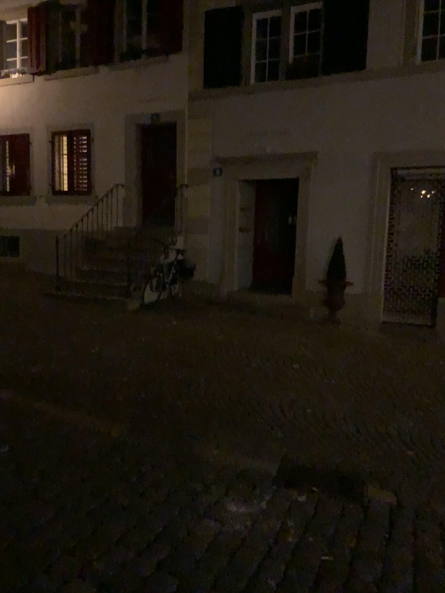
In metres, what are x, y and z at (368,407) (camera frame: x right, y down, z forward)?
(1.37, 1.10, 4.60)

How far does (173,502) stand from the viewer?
2693 mm

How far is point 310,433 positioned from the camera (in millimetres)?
3928

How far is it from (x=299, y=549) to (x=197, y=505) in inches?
23.6

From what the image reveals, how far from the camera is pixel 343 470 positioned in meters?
3.34

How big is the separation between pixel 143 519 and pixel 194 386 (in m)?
2.31

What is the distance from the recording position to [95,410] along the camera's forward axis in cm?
396

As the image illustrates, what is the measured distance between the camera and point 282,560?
7.46ft

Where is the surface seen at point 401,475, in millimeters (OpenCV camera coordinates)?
(1223, 1261, 3363)

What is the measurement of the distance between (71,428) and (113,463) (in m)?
0.63

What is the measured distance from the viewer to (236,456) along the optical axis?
3367 millimetres

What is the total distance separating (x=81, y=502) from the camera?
2.57m

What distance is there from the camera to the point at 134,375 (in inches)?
195

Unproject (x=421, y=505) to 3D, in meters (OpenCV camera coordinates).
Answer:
(1.21, 1.30, 2.98)

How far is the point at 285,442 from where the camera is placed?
3.70 meters
